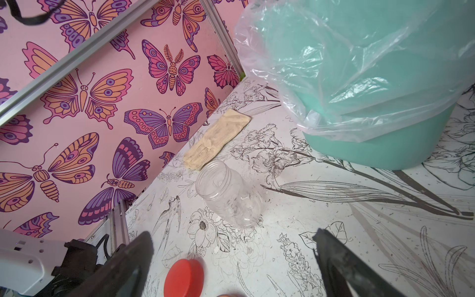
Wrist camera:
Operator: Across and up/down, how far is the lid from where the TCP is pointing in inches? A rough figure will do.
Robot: left by 3in; down by 9in
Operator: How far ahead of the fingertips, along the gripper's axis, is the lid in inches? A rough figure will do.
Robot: 4in
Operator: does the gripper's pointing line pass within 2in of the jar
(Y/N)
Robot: N
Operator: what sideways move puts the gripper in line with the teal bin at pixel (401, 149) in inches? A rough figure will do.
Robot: right by 8in
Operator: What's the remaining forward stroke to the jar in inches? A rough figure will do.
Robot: 5in
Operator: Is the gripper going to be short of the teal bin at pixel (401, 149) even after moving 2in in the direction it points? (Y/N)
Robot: Y
